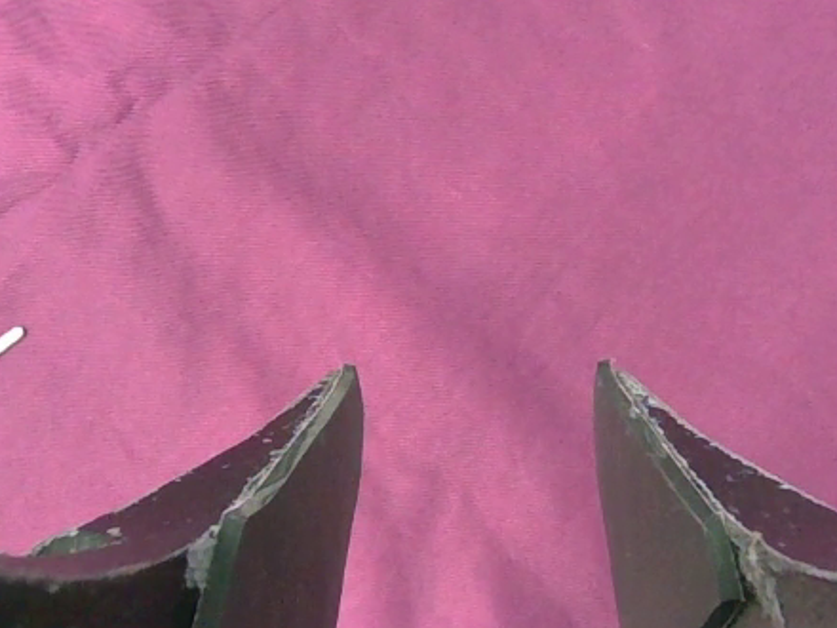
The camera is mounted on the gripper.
Operator: What is the lateral distance, with direction, from the gripper tips to the cloth located at (x=486, y=115)? In cm, please.
Robot: Just about 0.2 cm right.
Operator: Robot, how far forward along the approach axis is the cloth located at (x=486, y=115) from your fingertips? In cm, please.
Robot: The cloth located at (x=486, y=115) is 14.8 cm ahead.
